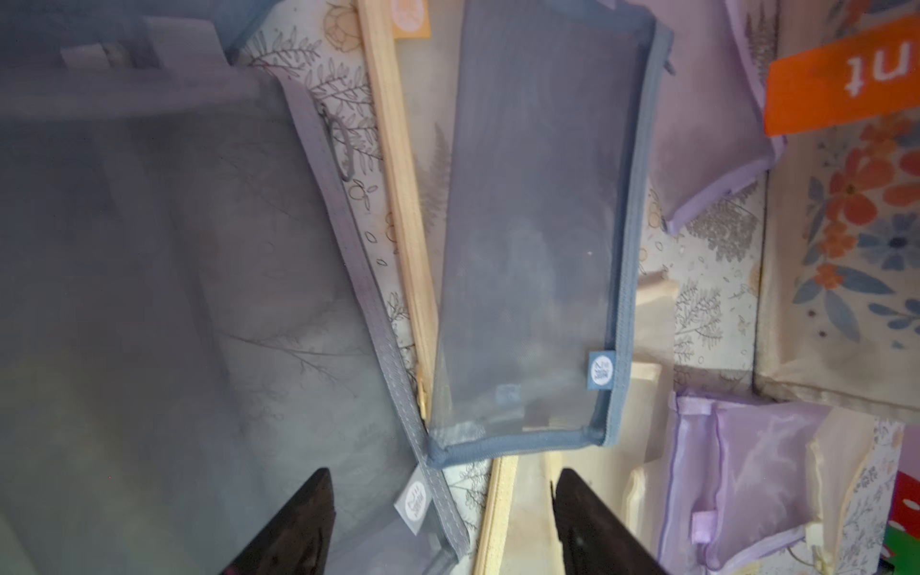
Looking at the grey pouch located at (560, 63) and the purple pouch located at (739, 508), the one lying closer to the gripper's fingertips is the grey pouch.
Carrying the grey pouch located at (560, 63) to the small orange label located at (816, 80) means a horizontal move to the right in the frame.
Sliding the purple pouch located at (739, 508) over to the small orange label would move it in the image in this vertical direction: up.
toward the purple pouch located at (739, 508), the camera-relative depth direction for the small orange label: farther
